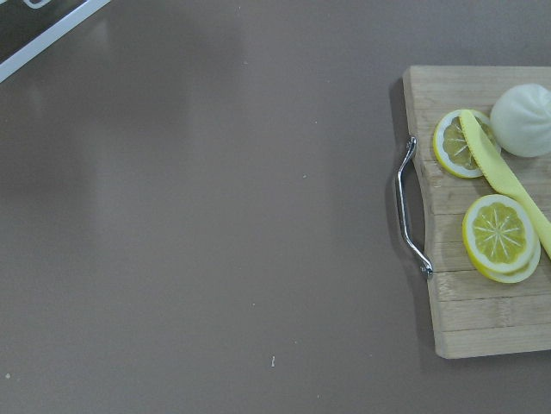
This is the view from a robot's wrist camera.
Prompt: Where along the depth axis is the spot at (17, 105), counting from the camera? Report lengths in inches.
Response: The depth is 12.2in.

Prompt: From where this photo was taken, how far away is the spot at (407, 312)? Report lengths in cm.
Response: Close to 31.2cm.

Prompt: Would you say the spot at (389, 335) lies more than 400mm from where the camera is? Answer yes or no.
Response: No.

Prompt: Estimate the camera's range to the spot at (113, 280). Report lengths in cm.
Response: Roughly 29.3cm.

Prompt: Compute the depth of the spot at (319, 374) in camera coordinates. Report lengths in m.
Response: Roughly 0.297m.

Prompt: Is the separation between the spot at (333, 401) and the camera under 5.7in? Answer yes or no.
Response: No.

